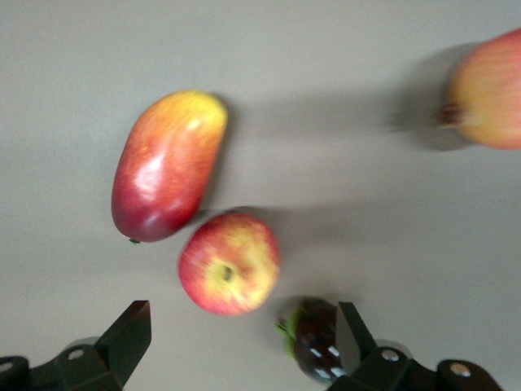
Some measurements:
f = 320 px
- real length of the red-and-yellow mango-like fruit located at (171, 150)?
- 0.115 meters.
- Quick one: is the red-and-yellow mango-like fruit located at (171, 150) under 0.1 meters wide? Yes or no?
- Yes.
- The apple located at (229, 266) — how wide is it in reality?
- 0.068 meters.
